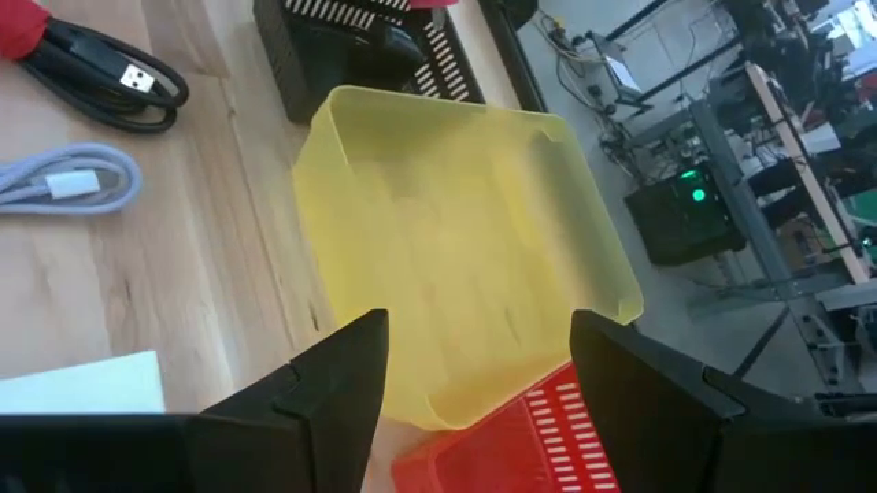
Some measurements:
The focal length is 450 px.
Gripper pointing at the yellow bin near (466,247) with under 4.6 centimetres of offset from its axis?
No

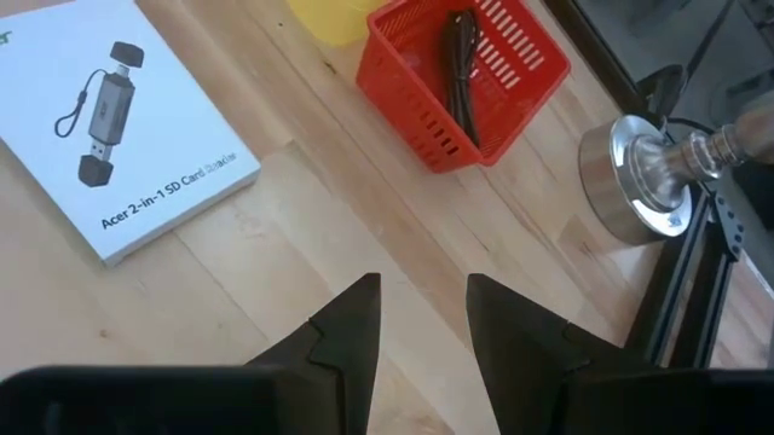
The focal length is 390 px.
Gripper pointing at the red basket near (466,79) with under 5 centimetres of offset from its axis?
No

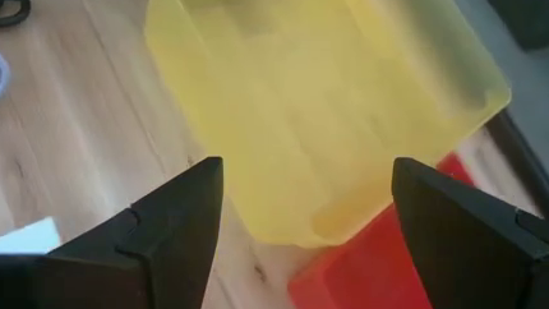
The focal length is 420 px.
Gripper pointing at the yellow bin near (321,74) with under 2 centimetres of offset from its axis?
No

